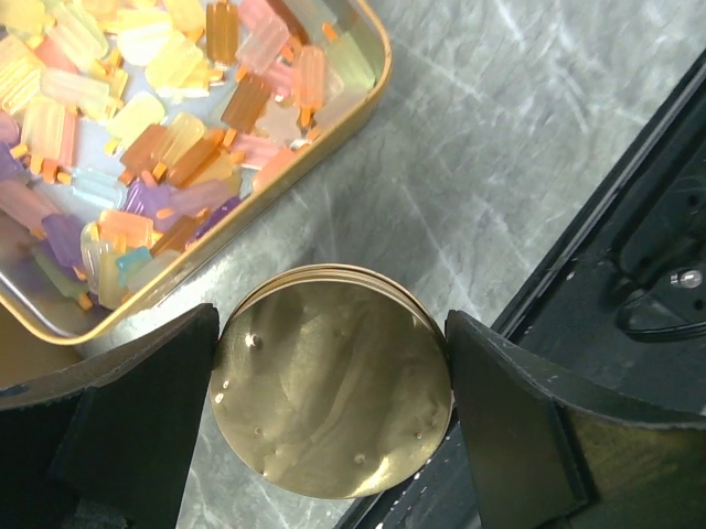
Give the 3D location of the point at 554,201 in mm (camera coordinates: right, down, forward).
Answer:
(109, -36, 231)

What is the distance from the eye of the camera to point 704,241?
0.229m

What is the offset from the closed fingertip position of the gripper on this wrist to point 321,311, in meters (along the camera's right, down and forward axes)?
(-0.002, -0.005, -0.028)

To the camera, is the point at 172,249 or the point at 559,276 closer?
the point at 172,249

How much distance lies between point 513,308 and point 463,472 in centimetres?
18.3

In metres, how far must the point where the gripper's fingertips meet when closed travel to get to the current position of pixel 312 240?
0.085

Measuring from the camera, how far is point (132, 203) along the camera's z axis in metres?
0.207

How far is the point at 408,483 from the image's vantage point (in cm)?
24.6

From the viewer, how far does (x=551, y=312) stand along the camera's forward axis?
237 mm

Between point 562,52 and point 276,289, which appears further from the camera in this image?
point 562,52

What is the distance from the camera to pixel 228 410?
10.3 cm

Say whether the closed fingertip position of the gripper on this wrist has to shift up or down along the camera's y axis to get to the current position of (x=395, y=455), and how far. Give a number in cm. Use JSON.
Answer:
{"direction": "down", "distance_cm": 3.7}

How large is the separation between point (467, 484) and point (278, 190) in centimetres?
15.8

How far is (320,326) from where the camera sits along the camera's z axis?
0.399 feet

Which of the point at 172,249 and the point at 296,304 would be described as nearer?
the point at 296,304

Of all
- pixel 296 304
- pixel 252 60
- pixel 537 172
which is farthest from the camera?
pixel 537 172

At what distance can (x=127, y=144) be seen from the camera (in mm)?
207

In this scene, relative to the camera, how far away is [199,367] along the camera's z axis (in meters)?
0.090

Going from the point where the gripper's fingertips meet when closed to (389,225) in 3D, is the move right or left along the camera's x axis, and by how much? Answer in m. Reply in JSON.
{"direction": "right", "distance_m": 0.026}

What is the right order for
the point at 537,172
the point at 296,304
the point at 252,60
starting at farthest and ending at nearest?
the point at 537,172, the point at 252,60, the point at 296,304

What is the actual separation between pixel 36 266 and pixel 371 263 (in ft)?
0.524

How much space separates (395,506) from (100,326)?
0.186 metres

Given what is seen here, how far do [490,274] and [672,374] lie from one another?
0.121 m

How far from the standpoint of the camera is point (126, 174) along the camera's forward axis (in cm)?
20.8

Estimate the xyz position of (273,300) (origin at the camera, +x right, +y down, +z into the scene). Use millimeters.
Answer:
(-22, 9, 123)

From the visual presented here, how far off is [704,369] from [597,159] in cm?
13.6

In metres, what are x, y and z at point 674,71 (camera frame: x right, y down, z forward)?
(0.171, -0.104, 0.226)
